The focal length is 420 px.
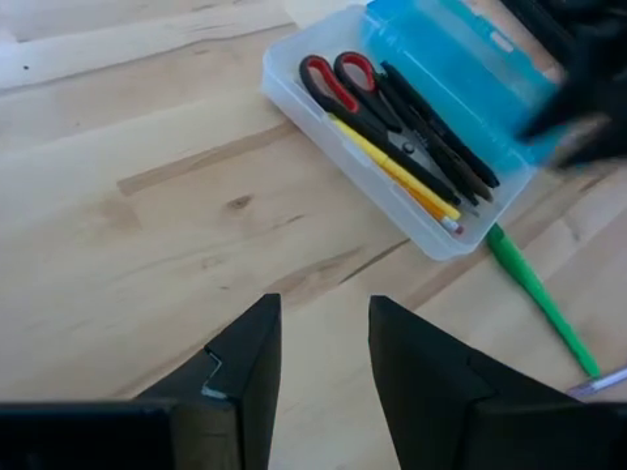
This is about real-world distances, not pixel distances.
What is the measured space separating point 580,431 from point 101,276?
0.246 meters

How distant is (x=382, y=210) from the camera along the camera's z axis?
1.127 ft

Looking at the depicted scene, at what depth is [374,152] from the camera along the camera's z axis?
0.348m

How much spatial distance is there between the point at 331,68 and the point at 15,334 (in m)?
0.317

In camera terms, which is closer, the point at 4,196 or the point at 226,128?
the point at 4,196

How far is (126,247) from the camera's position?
25.0 centimetres

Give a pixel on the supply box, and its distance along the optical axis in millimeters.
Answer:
(439,235), 317 millimeters

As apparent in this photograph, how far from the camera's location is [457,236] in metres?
0.347

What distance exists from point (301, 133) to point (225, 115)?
0.205ft

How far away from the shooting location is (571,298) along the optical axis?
1.260 feet

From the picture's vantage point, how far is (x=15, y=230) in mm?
230

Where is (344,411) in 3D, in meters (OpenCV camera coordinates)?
(0.018, 0.107, 0.256)

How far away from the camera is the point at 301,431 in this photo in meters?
0.241

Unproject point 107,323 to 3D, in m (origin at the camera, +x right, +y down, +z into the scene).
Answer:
(-0.114, 0.049, 0.227)

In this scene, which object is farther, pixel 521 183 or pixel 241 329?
pixel 521 183

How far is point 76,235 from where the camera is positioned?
0.793 feet

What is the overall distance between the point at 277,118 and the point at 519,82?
0.290 metres

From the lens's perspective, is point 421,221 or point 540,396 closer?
point 540,396
